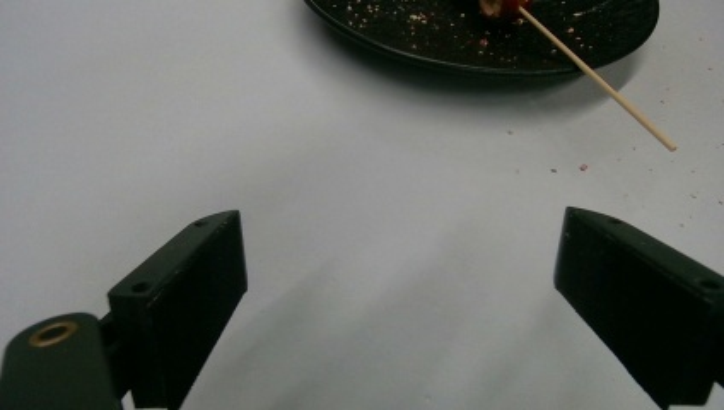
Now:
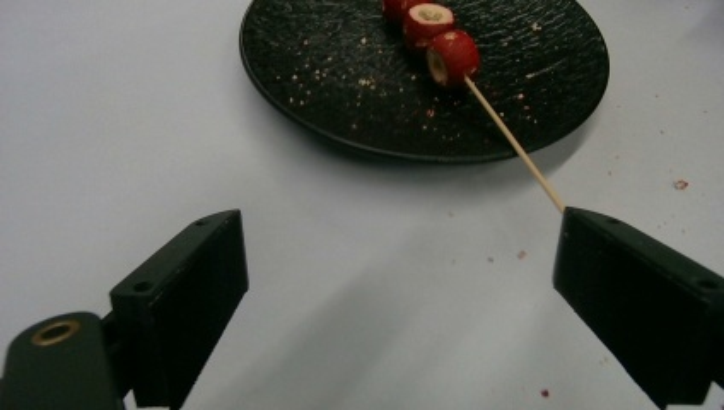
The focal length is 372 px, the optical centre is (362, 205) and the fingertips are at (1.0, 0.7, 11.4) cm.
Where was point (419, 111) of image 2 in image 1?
[472, 41]
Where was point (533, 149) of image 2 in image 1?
[595, 66]
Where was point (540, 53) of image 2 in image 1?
out of view
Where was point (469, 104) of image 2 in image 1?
[520, 37]
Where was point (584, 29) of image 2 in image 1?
out of view
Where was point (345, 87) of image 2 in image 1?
[398, 21]
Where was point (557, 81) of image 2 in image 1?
[606, 17]
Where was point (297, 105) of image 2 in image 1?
[357, 27]
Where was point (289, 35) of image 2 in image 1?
out of view
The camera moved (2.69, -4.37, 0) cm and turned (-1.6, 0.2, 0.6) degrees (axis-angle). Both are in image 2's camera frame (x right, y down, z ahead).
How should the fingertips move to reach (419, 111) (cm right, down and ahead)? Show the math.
In image 1: (472, 41)
Lens distortion: small
Without the rotation = (472, 41) rotated by (1.6, -0.2, -0.6) degrees = (470, 27)
Disparity in y = 27 - 111 = -84 px
Pixels from centre = 27 - 205 = -178 px
Depth = (focal length * move down - pixels from centre * move ahead) / disparity = (372 * (-4.37) - (-178) * 0) / (-84) = (-1625.64 - 0) / (-84) = -1625.64 / (-84) = 19.4 cm
Right of the camera = (x - centre x) * depth / focal length = (419 - 362) * 19.4 / 372 = 3.0 cm
Down from the camera = (y - centre y) * depth / focal length = (111 - 205) * 19.4 / 372 = -4.9 cm
Offset = (right, down, depth) - fingertips = (3.0, -4.9, 19.4) - (1.0, 0.7, 11.4) = (2.0, -5.6, 8.0) cm
Would the fingertips close on that exact spot? no
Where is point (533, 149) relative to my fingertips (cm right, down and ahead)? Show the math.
In image 1: (595, 66)
Lens distortion: small
Without the rotation = (595, 66) rotated by (1.6, -0.2, -0.6) degrees = (594, 52)
Disparity in y = 52 - 149 = -97 px
Pixels from centre = 52 - 205 = -153 px
Depth = (focal length * move down - pixels from centre * move ahead) / disparity = (372 * (-4.37) - (-153) * 0) / (-97) = (-1625.64 - 0) / (-97) = -1625.64 / (-97) = 16.8 cm
Right of the camera = (x - centre x) * depth / focal length = (533 - 362) * 16.8 / 372 = 7.7 cm
Down from the camera = (y - centre y) * depth / focal length = (149 - 205) * 16.8 / 372 = -2.5 cm
Offset = (right, down, depth) - fingertips = (7.7, -2.5, 16.8) - (1.0, 0.7, 11.4) = (6.7, -3.2, 5.4) cm
Would the fingertips close on that exact spot? no
